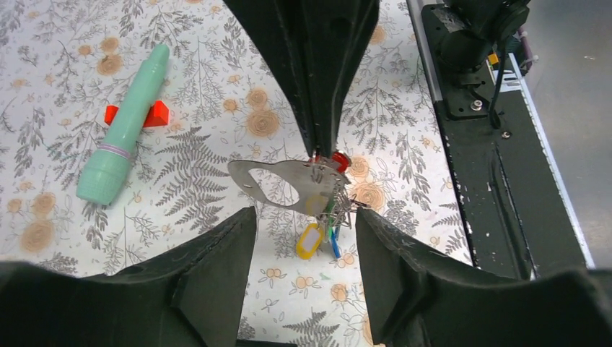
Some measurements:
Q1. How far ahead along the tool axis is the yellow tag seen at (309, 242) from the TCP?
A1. The yellow tag seen at (309, 242) is 3.6 in ahead.

